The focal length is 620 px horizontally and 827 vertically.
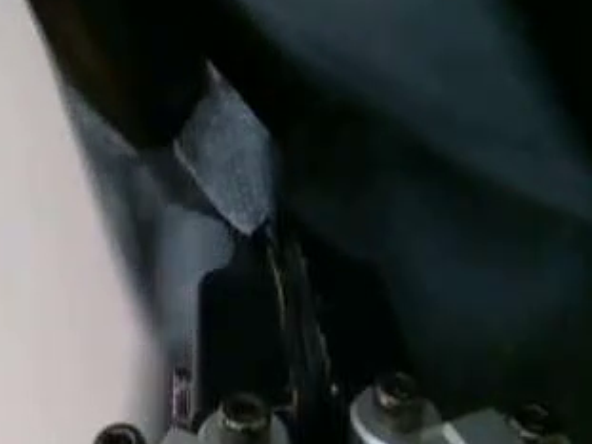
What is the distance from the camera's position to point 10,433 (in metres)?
0.340

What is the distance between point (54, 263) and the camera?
0.272m

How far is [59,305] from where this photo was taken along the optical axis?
28.5 centimetres

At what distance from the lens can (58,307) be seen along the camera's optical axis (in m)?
0.286

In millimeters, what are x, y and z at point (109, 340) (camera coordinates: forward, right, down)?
(293, -92, 43)

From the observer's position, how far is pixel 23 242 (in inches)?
10.55

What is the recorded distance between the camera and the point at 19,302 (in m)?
0.287

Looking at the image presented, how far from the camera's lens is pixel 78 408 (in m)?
0.321

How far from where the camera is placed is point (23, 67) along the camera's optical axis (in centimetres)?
22.5

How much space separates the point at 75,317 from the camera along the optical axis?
288 mm
